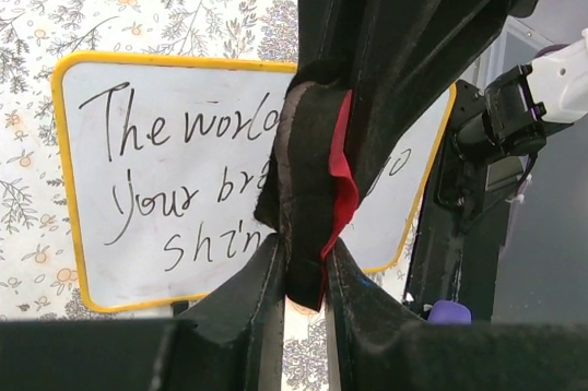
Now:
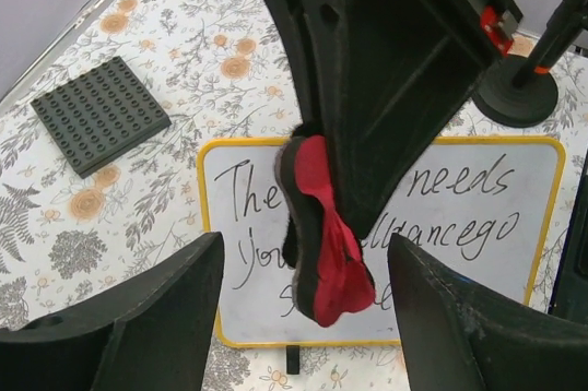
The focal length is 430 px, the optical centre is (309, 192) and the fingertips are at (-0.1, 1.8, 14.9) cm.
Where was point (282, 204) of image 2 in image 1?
[171, 140]
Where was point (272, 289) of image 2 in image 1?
[155, 242]
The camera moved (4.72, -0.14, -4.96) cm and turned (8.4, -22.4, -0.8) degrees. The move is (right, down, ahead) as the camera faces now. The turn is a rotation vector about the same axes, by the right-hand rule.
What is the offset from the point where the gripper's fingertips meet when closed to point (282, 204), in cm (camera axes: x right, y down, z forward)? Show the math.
Same point in image 1: (171, 140)
Lens distortion: small
Without the rotation = (171, 140) rotated by (-8.4, 22.4, 0.8) degrees = (345, 204)
Disparity in x = 345 - 282 = 63 px
Pixels from centre = 345 - 309 = 36 px
Depth = (focal length × move right - pixels from centre × move ahead) / disparity = (430 × 4.72 - 36 × (-4.96)) / 63 = (2029.6 - (-178.56)) / 63 = 2208.16 / 63 = 35.1 cm
Right of the camera = (x - centre x) × depth / focal length = (282 - 309) × 35.1 / 430 = -2.2 cm
Down from the camera = (y - centre y) × depth / focal length = (204 - 192) × 35.1 / 430 = 1.0 cm
From the fingertips = (right, down, depth) - fingertips = (-2.2, 1.0, 35.1) - (-0.1, 1.8, 14.9) = (-2.1, -0.8, 20.2) cm
Between the fingers? no
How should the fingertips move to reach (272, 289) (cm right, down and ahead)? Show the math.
Same point in image 1: (155, 242)
Lens distortion: small
Without the rotation = (155, 242) rotated by (-8.4, 22.4, 0.8) degrees = (327, 302)
Disparity in x = 327 - 272 = 55 px
Pixels from centre = 327 - 309 = 18 px
Depth = (focal length × move right - pixels from centre × move ahead) / disparity = (430 × 4.72 - 18 × (-4.96)) / 55 = (2029.6 - (-89.28)) / 55 = 2118.88 / 55 = 38.5 cm
Right of the camera = (x - centre x) × depth / focal length = (272 - 309) × 38.5 / 430 = -3.3 cm
Down from the camera = (y - centre y) × depth / focal length = (289 - 192) × 38.5 / 430 = 8.7 cm
From the fingertips = (right, down, depth) - fingertips = (-3.3, 8.7, 38.5) - (-0.1, 1.8, 14.9) = (-3.2, 6.9, 23.6) cm
Between the fingers? no
